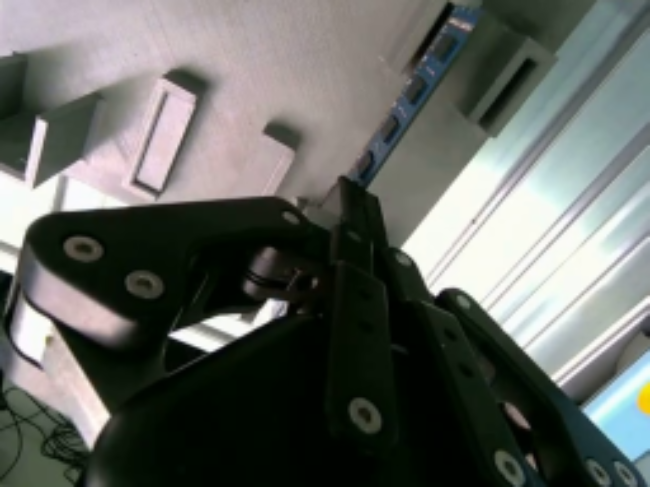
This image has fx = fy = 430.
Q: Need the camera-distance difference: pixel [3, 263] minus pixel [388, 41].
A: Roughly 3.0 inches.
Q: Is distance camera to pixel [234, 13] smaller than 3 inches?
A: Nope.
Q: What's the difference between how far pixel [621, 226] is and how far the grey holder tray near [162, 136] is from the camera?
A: Roughly 1.3 inches.
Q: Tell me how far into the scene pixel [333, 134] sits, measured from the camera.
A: Roughly 7.6 inches.
